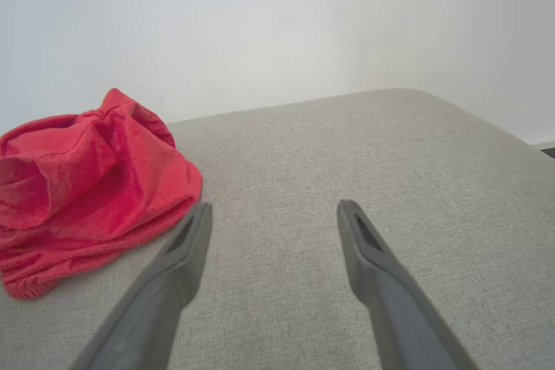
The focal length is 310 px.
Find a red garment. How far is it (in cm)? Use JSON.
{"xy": [89, 186], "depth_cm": 22.5}
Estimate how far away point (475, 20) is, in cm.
63.5
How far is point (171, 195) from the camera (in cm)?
25.8
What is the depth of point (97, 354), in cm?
5.8
